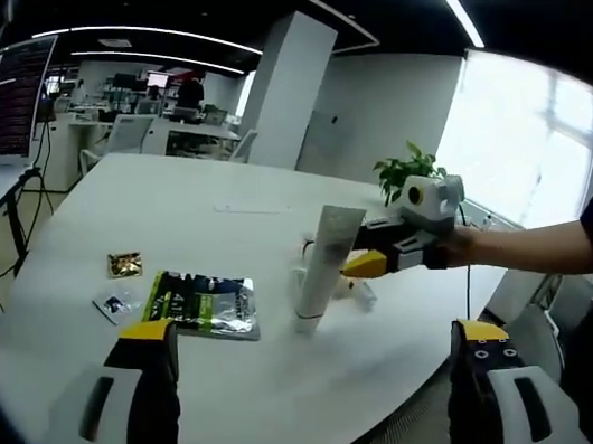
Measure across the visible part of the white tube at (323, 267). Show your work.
Real size ≈ 4.1 cm
Endpoints: (310, 262), (341, 274)
Apparent size = √((341 - 310)² + (274 - 262)²) = 33 px
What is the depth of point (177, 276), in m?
0.32
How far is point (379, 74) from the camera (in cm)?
301.6
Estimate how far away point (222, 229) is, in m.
0.51
